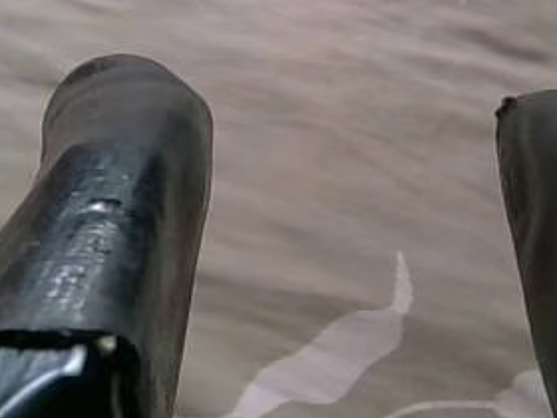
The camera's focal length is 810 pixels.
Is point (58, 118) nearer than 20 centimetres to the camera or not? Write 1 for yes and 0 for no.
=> 1
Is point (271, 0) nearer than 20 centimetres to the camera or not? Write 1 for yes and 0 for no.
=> 0
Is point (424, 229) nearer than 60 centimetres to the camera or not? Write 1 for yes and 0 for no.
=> 1
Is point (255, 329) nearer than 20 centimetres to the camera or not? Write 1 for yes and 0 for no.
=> 0
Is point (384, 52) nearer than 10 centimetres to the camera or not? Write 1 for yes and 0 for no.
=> 0
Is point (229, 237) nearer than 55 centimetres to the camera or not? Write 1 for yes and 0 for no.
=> 1
